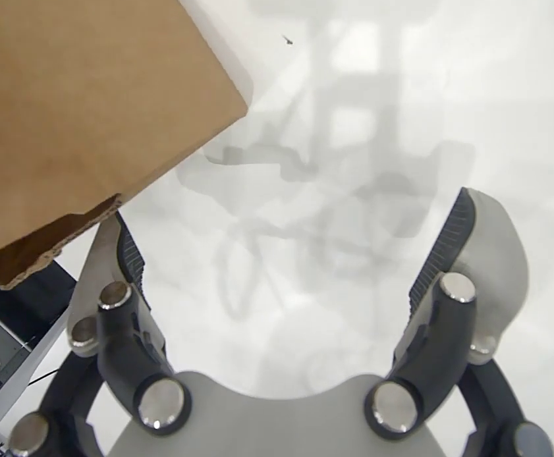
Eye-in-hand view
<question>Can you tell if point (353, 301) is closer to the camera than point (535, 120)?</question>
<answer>No</answer>
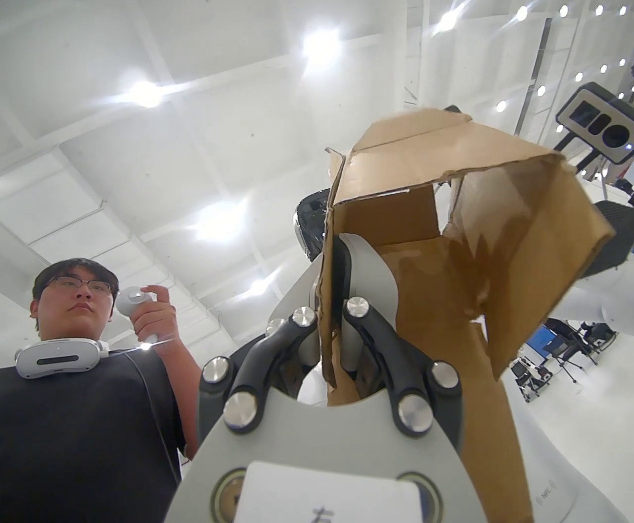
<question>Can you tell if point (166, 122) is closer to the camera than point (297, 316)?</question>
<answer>No</answer>
